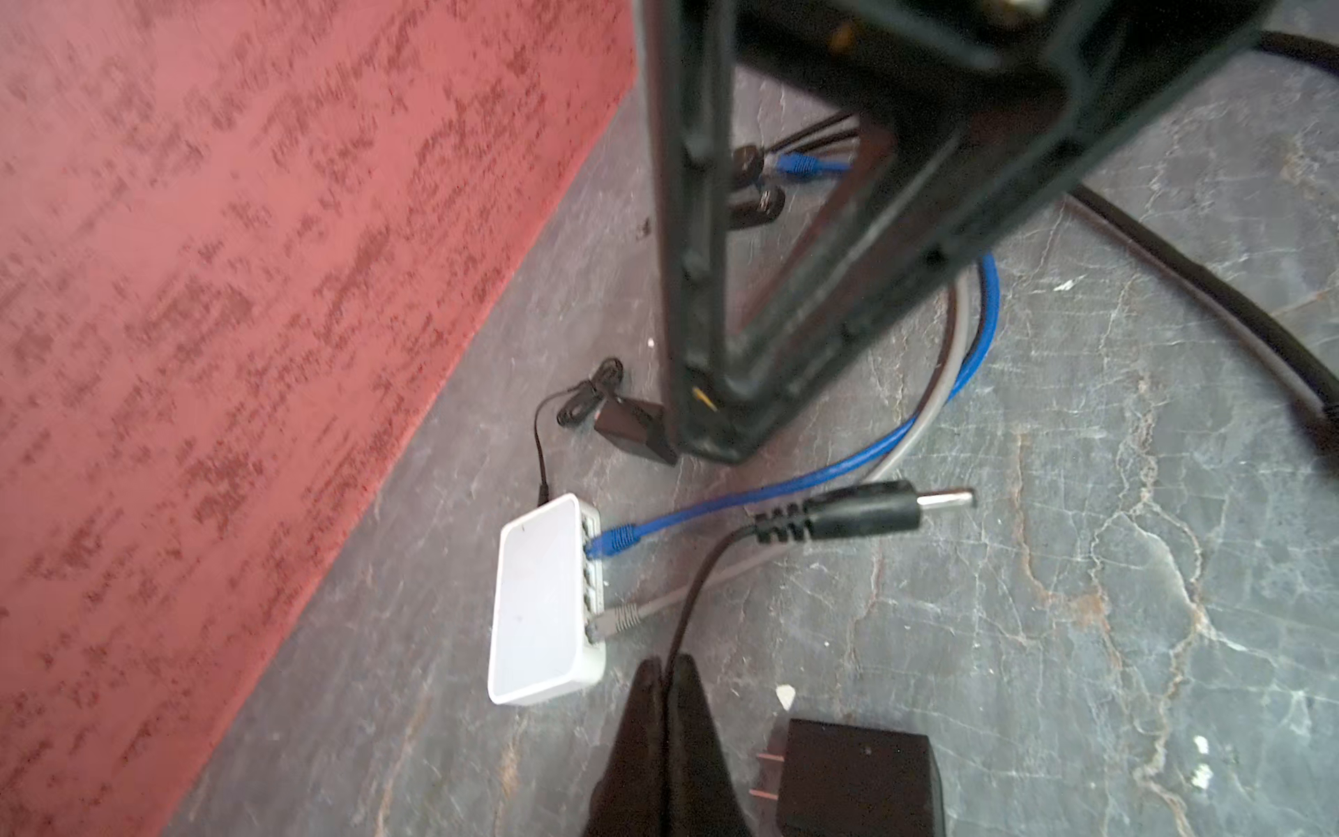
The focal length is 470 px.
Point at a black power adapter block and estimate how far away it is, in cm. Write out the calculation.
Position in the image: (858, 777)
Endpoints: (781, 778), (939, 778)
Size in the image = 939 − 781 = 158 px
Physical size ≈ 5.0 cm
Distance = focal length × physical size ÷ size in the image = 470 × 5.0 ÷ 158 = 14.9 cm
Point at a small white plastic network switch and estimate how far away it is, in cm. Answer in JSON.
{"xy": [546, 660], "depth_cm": 25.7}
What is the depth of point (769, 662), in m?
0.216
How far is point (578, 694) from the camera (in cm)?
26.3
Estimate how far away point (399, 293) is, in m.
0.512
